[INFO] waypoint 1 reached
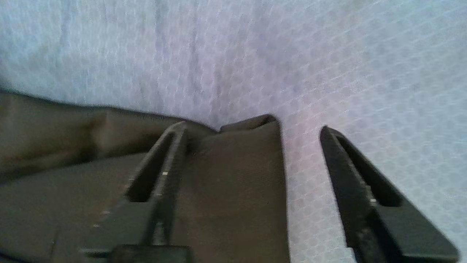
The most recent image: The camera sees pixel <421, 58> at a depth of 15 cm.
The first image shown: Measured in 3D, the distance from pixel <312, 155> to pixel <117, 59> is 16 cm.
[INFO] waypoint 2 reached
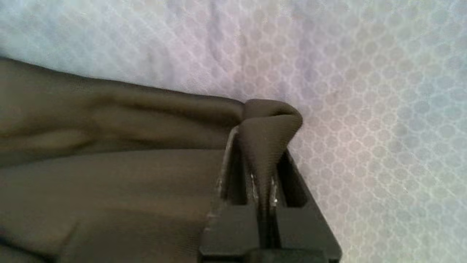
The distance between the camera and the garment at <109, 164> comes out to 14 cm.
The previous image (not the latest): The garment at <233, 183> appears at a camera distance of 15 cm.
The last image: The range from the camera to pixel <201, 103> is 13 cm.
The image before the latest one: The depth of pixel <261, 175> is 15 cm.
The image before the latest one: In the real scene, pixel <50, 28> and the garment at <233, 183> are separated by 17 cm, point to point.
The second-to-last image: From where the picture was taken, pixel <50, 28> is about 17 cm away.
